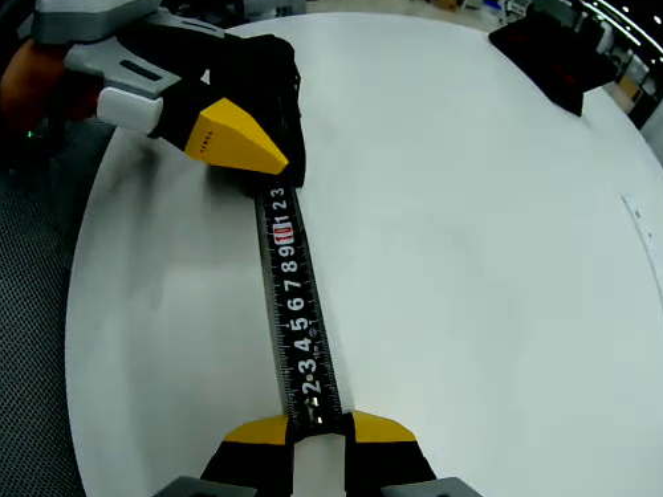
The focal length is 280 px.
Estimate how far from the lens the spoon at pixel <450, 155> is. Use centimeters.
no spoon visible
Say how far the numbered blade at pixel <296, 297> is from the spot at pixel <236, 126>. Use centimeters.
about 8 cm
